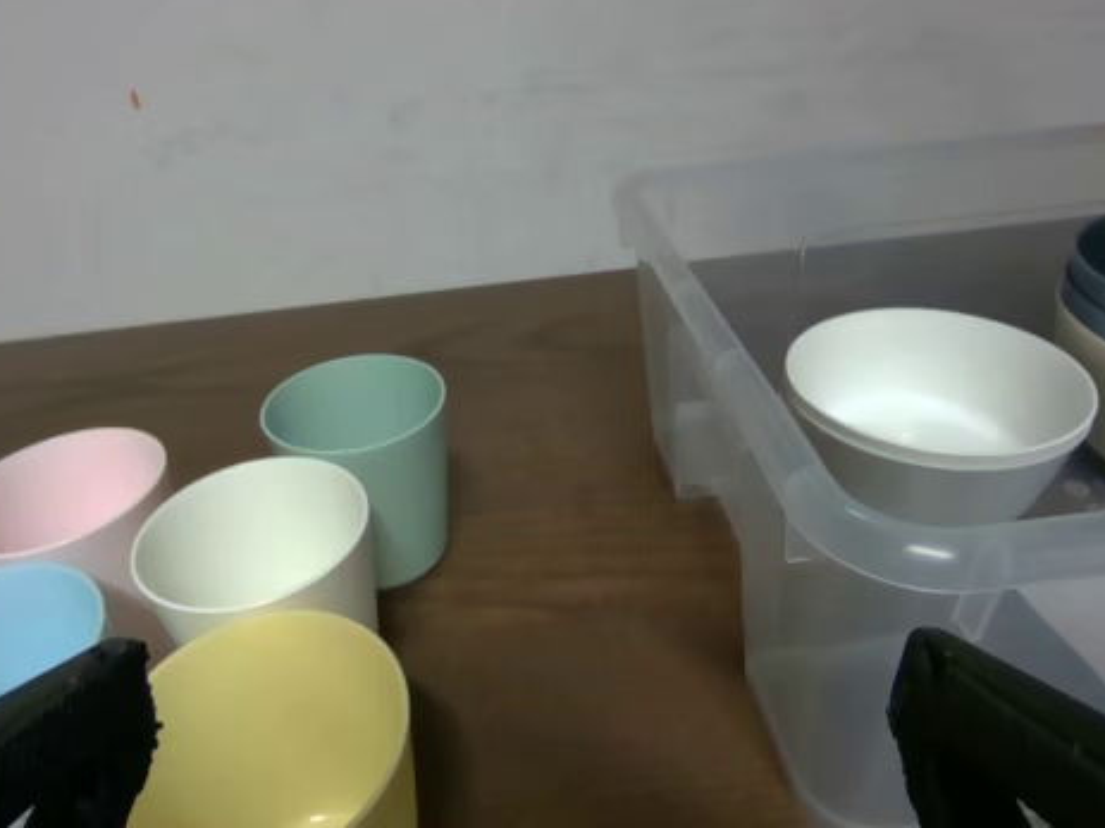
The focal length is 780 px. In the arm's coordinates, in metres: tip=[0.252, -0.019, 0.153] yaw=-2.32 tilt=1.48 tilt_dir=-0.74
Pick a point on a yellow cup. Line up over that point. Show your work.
Yellow cup: at (280, 693)
Going straight down, the gripper lands: below the image
Gap right in the image ≈ -0.073 m
Gap up in the image ≈ 0.085 m
Image right, in the arm's axes = (cos(yaw), sin(yaw)) = (cos(-2.32), sin(-2.32)) = (-0.681, -0.732)
Image up, in the arm's axes = (-sin(yaw), cos(yaw)) = (0.732, -0.681)
Move = gap right × image right + gap up × image up = -0.073 × (-0.681, -0.732) + 0.085 × (0.732, -0.681) = (0.112, -0.004) m
Goal = tip + move = (0.252, -0.019) + (0.112, -0.004) = (0.364, -0.023) m
Length of the move = √(0.112² + (-0.004)²) = 0.112 m
Lined up to begin with (within 0.02 m)? 0.112 ≥ 0.02, so no
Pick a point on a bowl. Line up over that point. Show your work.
Bowl: at (943, 402)
Going straight down, the gripper lands: below the image
Gap right in the image ≈ 0.193 m
Gap up in the image ≈ 0.240 m
Image right, in the arm's axes = (cos(yaw), sin(yaw)) = (cos(-2.32), sin(-2.32)) = (-0.681, -0.732)
Image up, in the arm's axes = (-sin(yaw), cos(yaw)) = (0.732, -0.681)
Move = gap right × image right + gap up × image up = 0.193 × (-0.681, -0.732) + 0.240 × (0.732, -0.681) = (0.044, -0.305) m
Goal = tip + move = (0.252, -0.019) + (0.044, -0.305) = (0.296, -0.324) m
Length of the move = √(0.044² + (-0.305)²) = 0.308 m
Lined up to begin with (within 0.02 m)? 0.308 ≥ 0.02, so no
